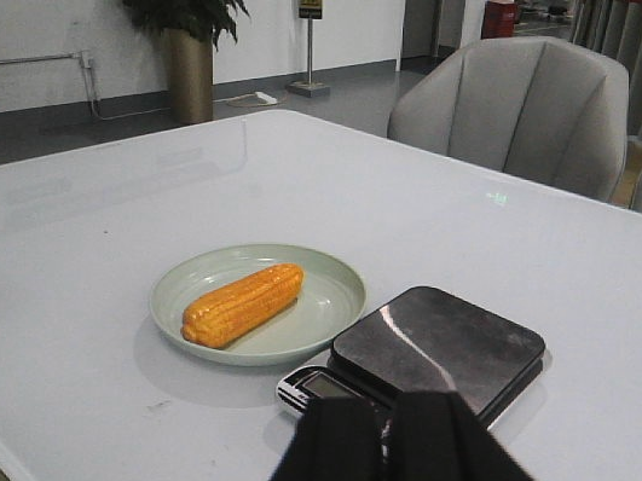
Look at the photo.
Jaw opening for the corn seen at (230, 311)?
Answer: 4.4 centimeters
What's the distance to the plate seen at (331, 296) from the camera position?
Answer: Looks like 59.1 centimeters.
Estimate the camera's range to the corn seen at (230, 311).
Answer: Looks like 50.3 centimeters.
